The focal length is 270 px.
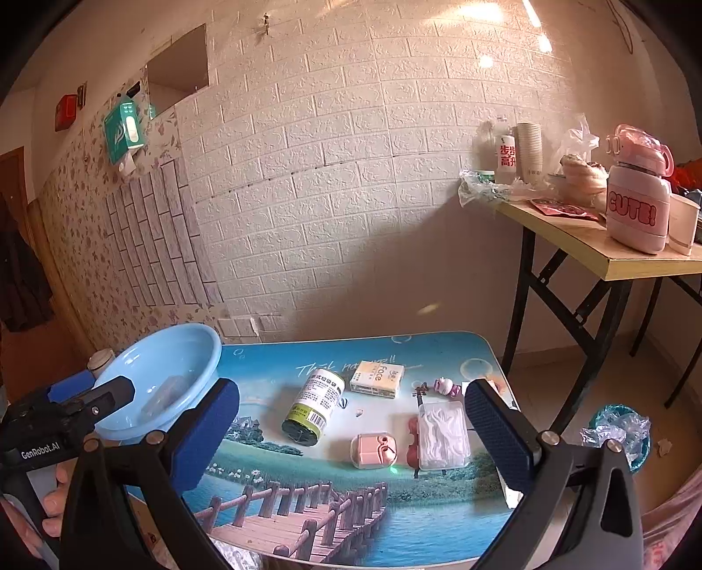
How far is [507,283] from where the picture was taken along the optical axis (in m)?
0.809

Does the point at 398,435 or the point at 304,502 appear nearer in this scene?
the point at 304,502

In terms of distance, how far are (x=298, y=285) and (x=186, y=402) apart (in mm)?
690

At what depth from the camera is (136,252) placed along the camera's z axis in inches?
36.08

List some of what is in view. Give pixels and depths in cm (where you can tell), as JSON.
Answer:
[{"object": "pink bottle", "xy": [639, 210]}, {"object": "pink case", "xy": [373, 450], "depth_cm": 24.1}, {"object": "folding table", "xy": [614, 258]}, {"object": "yellow-and-white tissue pack", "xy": [377, 378], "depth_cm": 34.3}]

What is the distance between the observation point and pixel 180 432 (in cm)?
6.5

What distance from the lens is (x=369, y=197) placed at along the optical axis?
73.8 cm

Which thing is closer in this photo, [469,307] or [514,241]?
[514,241]

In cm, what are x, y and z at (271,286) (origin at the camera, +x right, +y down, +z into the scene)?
(-28.3, -5.3, 92.2)

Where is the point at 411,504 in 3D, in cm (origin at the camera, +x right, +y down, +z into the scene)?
(5.8, 19.5, 20.0)

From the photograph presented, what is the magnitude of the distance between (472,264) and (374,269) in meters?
0.319

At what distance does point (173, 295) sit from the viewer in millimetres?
1002

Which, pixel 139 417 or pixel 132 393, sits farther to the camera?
pixel 139 417

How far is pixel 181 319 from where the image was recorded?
1.067 m

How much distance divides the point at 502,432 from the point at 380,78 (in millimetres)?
821

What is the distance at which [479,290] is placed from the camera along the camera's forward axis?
83.6 cm

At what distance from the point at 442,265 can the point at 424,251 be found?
2.99 inches

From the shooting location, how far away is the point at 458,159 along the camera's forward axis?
648 millimetres
